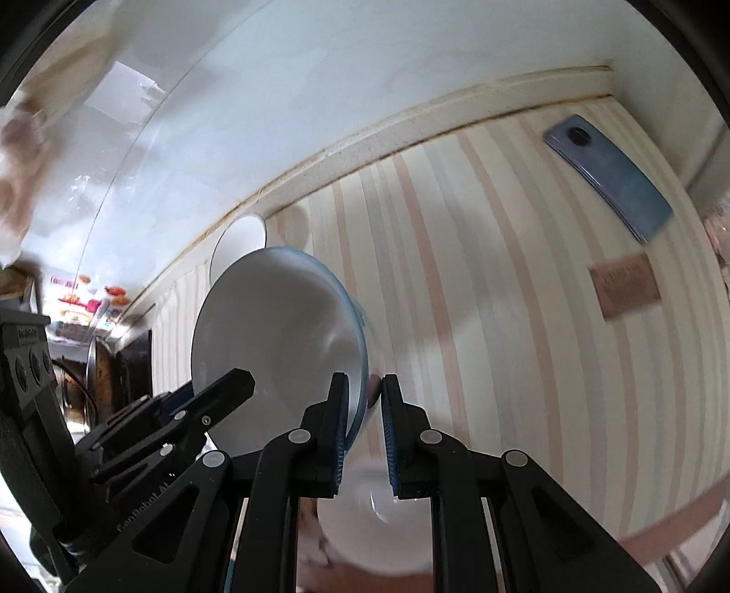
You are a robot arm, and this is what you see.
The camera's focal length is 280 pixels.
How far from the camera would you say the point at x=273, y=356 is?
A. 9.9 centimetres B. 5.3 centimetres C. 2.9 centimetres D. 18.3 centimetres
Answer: D. 18.3 centimetres
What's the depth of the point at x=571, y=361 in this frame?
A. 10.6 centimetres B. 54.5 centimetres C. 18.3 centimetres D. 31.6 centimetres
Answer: C. 18.3 centimetres
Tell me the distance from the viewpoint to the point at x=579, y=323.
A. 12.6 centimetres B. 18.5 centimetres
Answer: B. 18.5 centimetres
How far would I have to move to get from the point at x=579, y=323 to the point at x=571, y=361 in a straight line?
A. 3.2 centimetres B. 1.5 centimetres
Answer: A. 3.2 centimetres
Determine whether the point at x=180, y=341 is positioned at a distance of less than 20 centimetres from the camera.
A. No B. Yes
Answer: A. No
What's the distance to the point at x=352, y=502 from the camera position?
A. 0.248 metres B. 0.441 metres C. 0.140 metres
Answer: A. 0.248 metres
